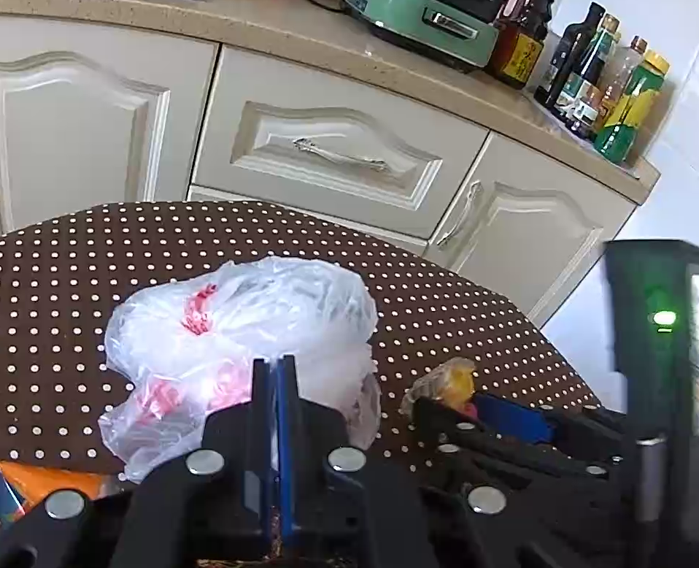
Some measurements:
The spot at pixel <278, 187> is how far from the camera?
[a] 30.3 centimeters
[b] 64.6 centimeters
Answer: [b]
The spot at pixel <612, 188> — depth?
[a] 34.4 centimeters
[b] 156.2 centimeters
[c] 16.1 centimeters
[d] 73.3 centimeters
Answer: [d]
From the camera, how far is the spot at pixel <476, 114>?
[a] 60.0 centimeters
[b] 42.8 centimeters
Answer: [a]
